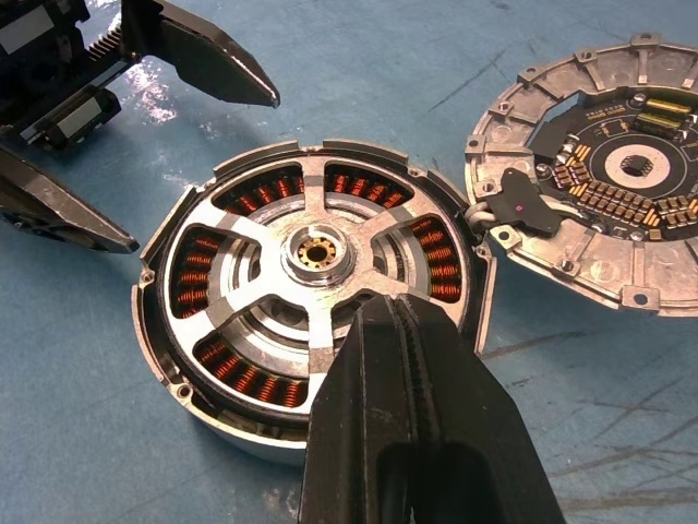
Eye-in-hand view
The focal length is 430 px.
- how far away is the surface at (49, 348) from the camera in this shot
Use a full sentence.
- The camera is separated from the surface at (49, 348) by 13.2 cm.
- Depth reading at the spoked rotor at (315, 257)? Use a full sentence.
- The range from the camera to the spoked rotor at (315, 257) is 11.8 cm.
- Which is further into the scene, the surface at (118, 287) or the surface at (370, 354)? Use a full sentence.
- Checking the surface at (118, 287) against the surface at (370, 354), the farther from the camera turns out to be the surface at (118, 287).
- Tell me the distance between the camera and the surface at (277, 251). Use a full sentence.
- The estimated depth of the surface at (277, 251) from the camera is 11.8 cm.
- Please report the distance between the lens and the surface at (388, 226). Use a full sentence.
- The surface at (388, 226) has a depth from the camera of 12.5 cm.
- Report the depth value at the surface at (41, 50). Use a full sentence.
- Relative to the camera, the surface at (41, 50) sits at a depth of 13.9 cm.
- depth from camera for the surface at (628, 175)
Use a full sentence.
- The range from the camera to the surface at (628, 175) is 12.4 cm.
